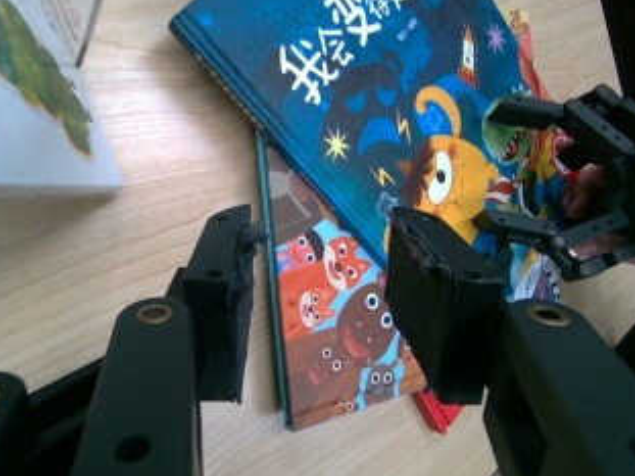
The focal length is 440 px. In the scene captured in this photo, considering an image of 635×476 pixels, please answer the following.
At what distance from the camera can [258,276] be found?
0.795 feet

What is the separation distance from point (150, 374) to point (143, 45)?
20.5 centimetres

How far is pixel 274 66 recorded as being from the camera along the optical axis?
8.84 inches

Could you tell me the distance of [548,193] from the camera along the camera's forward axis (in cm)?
35.9

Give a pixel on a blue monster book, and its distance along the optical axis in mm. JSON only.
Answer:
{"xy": [374, 92], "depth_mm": 262}

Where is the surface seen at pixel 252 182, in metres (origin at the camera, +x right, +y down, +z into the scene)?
(-0.037, -0.031, 0.245)

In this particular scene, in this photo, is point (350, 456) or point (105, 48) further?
point (350, 456)

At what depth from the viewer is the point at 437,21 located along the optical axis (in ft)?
0.977

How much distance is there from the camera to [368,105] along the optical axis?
0.259 m

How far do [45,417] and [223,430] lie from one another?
181mm

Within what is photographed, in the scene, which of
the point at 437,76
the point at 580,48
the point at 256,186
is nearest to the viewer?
the point at 256,186

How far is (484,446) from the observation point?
34.2cm

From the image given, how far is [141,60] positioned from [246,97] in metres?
0.056

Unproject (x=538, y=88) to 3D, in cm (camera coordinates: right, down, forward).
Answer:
(17.1, -11.6, 36.1)

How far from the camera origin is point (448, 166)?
29.5cm

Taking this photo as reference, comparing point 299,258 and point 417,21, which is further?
point 417,21

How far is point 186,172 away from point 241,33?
7.4 centimetres

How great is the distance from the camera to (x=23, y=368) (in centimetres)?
17.8
